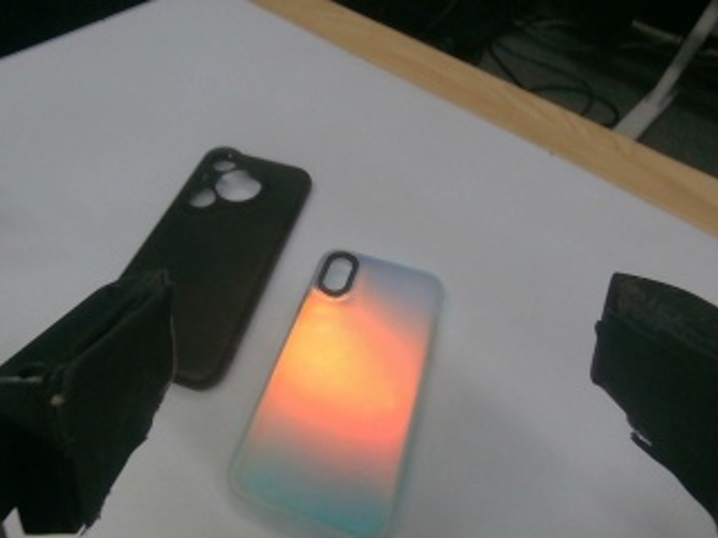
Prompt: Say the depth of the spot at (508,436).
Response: It's about 24.2 centimetres away.

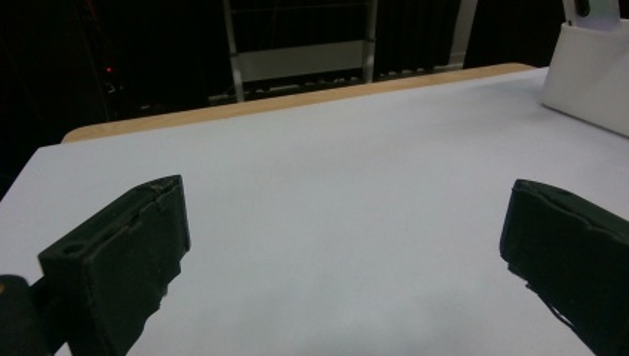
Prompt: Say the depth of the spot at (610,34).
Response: It's about 32.5 centimetres away.

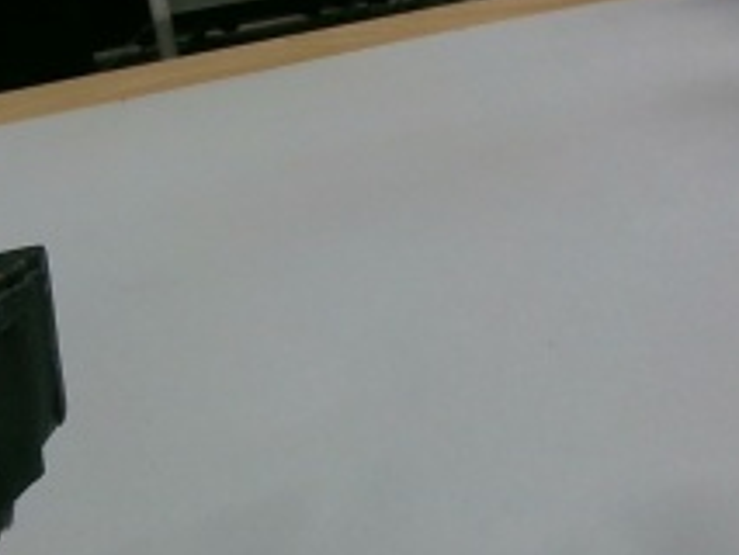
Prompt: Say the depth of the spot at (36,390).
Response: It's about 8.4 centimetres away.

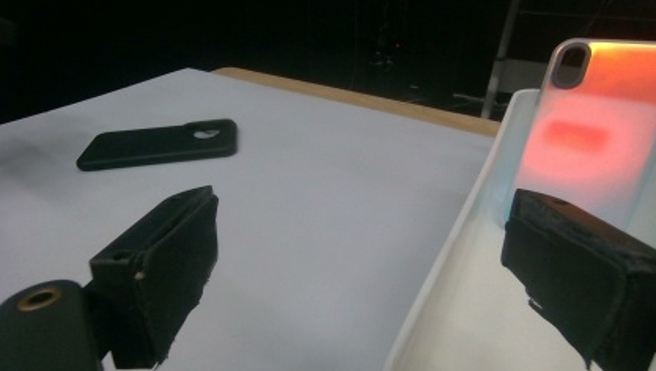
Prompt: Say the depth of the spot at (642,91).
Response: It's about 22.7 centimetres away.

